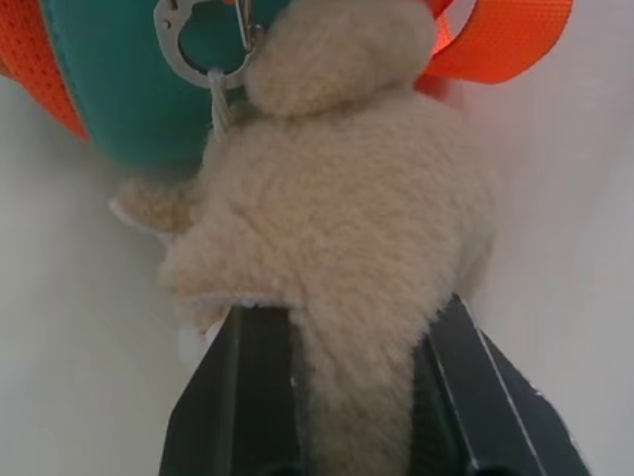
Question: The teddy bear at <335, 231> and the point at <511, 383>: distance? In cm, please. A rough figure will do. Reply in plain English.
Answer: They're about 3cm apart.

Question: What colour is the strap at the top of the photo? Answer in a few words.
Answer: Bright orange.

Question: camera to the point at <254, 228> distance pls
In cm, please. A rough figure will do. Reply in plain English.
Answer: Estimated at 8cm.

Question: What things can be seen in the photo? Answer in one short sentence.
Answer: There is a plush toy, a metal clip, a teal and orange item with an orange strap, and the dark gripper fingers.

Question: I'd like the distance from the camera to the point at <239, 296>. In cm, please. A rough figure will do. Reply in plain English.
Answer: I'd say 7cm.

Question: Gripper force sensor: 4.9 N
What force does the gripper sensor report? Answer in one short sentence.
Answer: The gripper force sensor reads 4.9 N.

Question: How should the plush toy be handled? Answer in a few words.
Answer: Grip gently, mind the attached cord.

